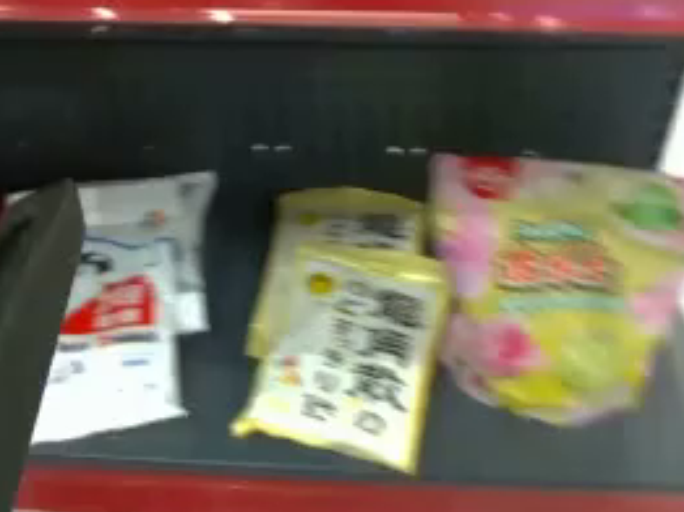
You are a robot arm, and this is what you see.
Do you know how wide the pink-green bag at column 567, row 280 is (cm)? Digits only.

15.5

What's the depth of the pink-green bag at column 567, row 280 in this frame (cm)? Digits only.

59.3

